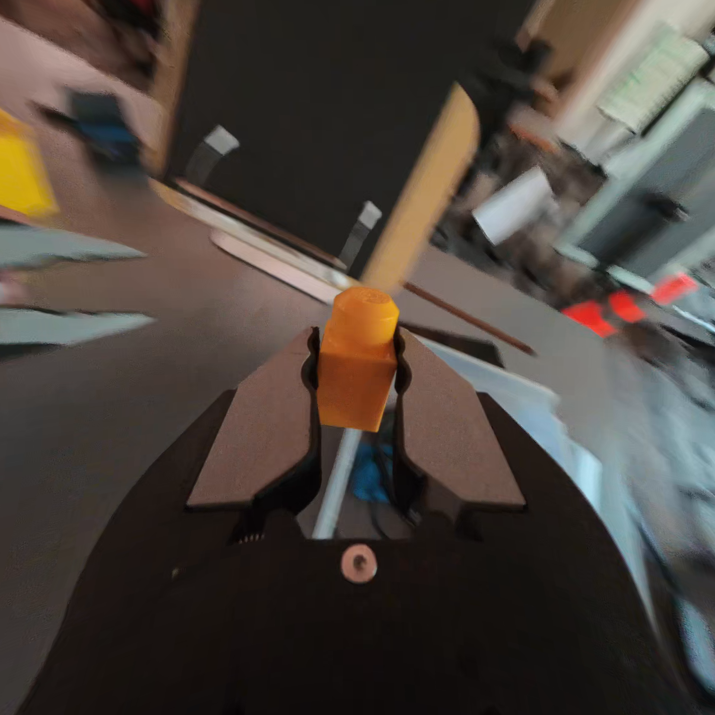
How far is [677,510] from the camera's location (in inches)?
55.88

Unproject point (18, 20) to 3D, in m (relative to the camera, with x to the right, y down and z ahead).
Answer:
(-2.574, -2.557, 2.274)

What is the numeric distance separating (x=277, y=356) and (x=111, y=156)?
603mm

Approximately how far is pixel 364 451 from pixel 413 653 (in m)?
0.297

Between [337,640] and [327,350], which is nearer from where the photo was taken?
[337,640]

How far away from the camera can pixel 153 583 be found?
50mm

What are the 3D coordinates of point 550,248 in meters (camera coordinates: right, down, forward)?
(1.730, -0.974, 2.683)

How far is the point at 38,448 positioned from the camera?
0.261 meters

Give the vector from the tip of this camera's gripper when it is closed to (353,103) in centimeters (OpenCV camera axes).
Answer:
(-0.3, -25.3, 16.2)

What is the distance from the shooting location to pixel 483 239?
238.8 centimetres

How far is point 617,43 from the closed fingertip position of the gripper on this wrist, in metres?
6.445

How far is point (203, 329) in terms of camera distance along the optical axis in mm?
374

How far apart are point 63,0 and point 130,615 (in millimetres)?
4914

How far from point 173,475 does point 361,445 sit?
281 mm

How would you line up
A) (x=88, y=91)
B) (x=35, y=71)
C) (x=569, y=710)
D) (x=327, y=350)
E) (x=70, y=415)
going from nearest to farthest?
(x=569, y=710) < (x=327, y=350) < (x=70, y=415) < (x=88, y=91) < (x=35, y=71)

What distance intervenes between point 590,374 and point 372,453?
469 millimetres

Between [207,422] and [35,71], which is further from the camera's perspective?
[35,71]

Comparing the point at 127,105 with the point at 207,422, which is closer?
the point at 207,422

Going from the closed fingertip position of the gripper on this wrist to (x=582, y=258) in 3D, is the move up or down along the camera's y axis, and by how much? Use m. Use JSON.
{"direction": "up", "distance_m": 0.214}

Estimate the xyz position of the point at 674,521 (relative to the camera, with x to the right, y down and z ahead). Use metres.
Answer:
(1.455, 0.754, 1.378)

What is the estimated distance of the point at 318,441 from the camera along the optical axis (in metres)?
0.076

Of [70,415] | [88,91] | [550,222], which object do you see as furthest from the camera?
[550,222]

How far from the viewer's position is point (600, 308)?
1370mm

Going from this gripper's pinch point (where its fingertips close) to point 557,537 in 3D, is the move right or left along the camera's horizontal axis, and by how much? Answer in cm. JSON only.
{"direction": "right", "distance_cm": 3.9}

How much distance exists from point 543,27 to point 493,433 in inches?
247.35

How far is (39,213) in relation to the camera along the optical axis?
0.401 meters

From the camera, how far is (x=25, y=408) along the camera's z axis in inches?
10.80
